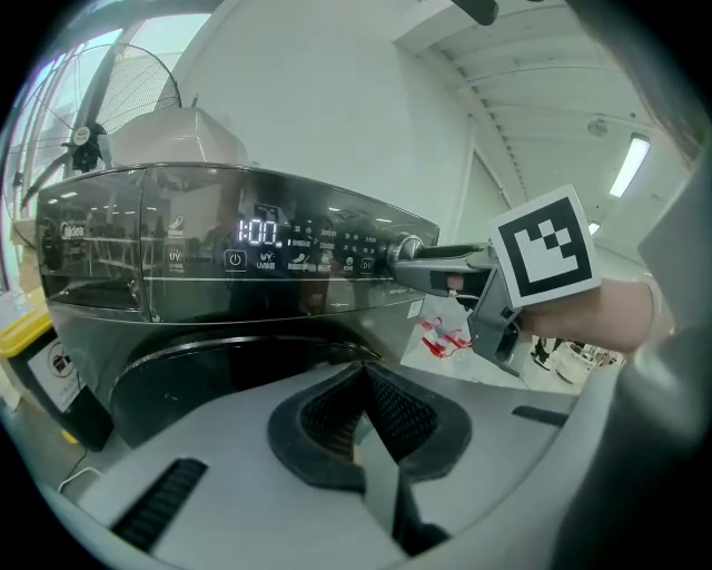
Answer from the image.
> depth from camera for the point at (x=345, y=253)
Approximately 17.6 cm.
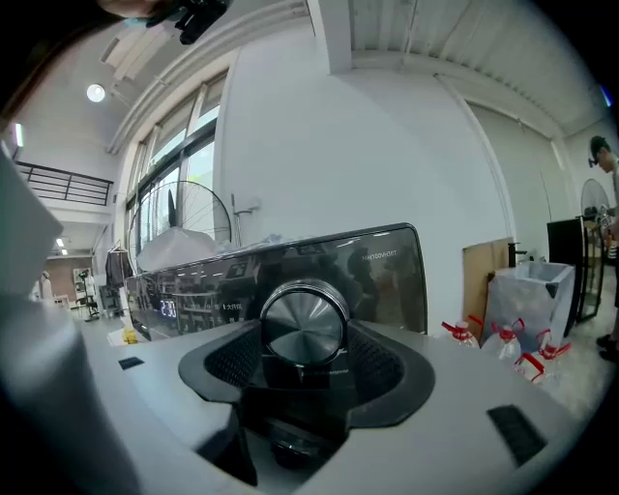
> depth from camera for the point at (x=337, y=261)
Approximately 11.2 cm.
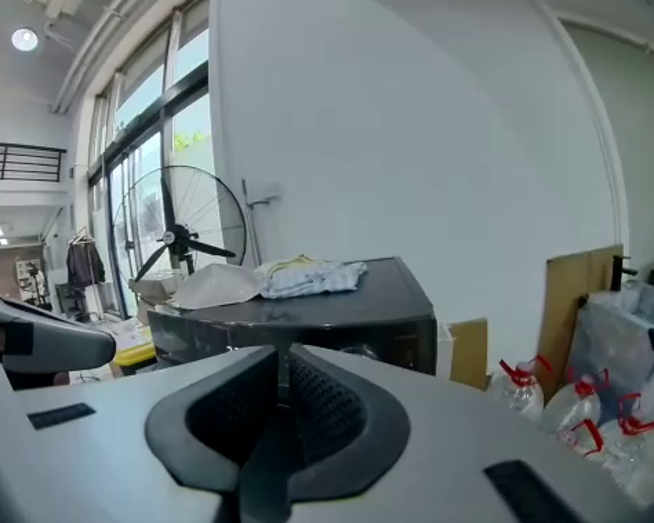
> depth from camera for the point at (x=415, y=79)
Approximately 76.6 cm.
